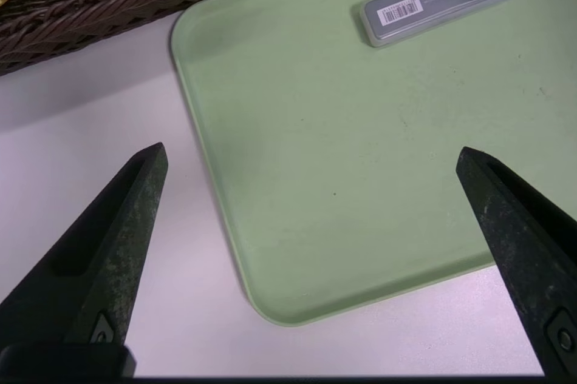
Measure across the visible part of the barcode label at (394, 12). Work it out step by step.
True size ≈ 3.4 cm
Endpoints: (379, 18), (420, 3)
Size in the image = √((420 − 379)² + (18 − 3)²) = 44 px
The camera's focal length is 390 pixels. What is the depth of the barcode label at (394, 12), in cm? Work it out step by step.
Depth = focal length × true size ÷ size in the image = 390 × 3.4 ÷ 44 = 30.1 cm
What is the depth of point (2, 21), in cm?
32.8
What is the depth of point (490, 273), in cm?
30.4
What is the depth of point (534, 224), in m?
0.09
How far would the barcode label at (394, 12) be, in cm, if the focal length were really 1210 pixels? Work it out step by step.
Depth = focal length × true size ÷ size in the image = 1210 × 3.4 ÷ 44 = 93.5 cm
